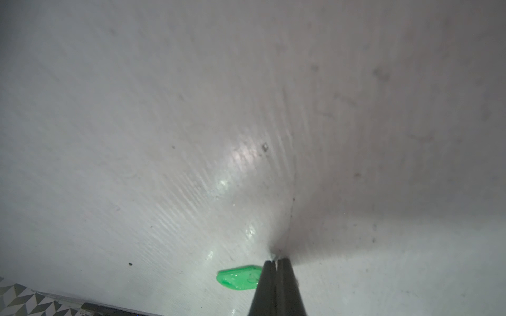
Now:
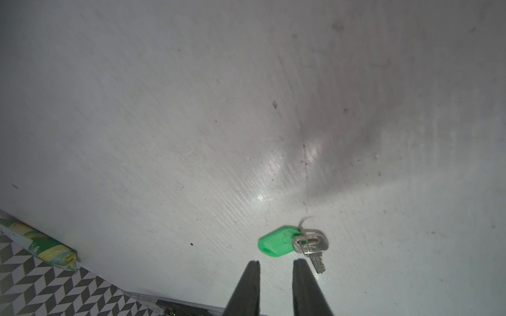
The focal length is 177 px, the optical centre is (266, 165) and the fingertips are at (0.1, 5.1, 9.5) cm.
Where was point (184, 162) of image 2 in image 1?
[120, 183]
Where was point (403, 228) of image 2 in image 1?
[380, 285]
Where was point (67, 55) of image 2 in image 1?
out of view
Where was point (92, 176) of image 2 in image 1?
out of view
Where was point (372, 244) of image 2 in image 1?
[344, 291]
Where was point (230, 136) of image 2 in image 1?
[194, 170]
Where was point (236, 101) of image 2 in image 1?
[208, 130]
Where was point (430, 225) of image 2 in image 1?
[407, 286]
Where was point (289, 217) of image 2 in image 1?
[260, 259]
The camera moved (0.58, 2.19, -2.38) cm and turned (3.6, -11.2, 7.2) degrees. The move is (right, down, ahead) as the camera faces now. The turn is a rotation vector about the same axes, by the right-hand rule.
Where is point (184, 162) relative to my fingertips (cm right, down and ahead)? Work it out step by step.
Match in image 1: (120, 183)
Lens distortion: small
With the camera's turn undone = (120, 183) rotated by (-3.6, 11.2, -7.2) degrees = (173, 206)
Parallax in y = 206 - 162 = 44 px
Pixels from centre = 206 - 165 = 41 px
Depth = (focal length * move down - pixels from centre * move ahead) / parallax = (177 * 2.19 - 41 * (-2.38)) / 44 = (387.63 - (-97.58)) / 44 = 485.21 / 44 = 11.0 cm
Right of the camera = (x - centre x) * depth / focal length = (184 - 266) * 11.0 / 177 = -5.1 cm
Down from the camera = (y - centre y) * depth / focal length = (162 - 165) * 11.0 / 177 = -0.2 cm
From the fingertips = (right, down, depth) - fingertips = (-5.1, -0.2, 11.0) - (0.1, 5.1, 9.5) = (-5.2, -5.3, 1.5) cm
Between the fingers? no
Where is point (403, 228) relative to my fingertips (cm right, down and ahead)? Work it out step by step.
Match in image 1: (380, 285)
Lens distortion: small
With the camera's turn undone = (380, 285) rotated by (-3.6, 11.2, -7.2) degrees = (465, 305)
Parallax in y = 305 - 228 = 77 px
Pixels from centre = 305 - 165 = 140 px
Depth = (focal length * move down - pixels from centre * move ahead) / parallax = (177 * 2.19 - 140 * (-2.38)) / 77 = (387.63 - (-333.2)) / 77 = 720.83 / 77 = 9.4 cm
Right of the camera: about 7.2 cm
Down from the camera: about 3.1 cm
From the fingertips = (right, down, depth) - fingertips = (7.2, 3.1, 9.4) - (0.1, 5.1, 9.5) = (7.1, -2.0, -0.1) cm
Between the fingers? no
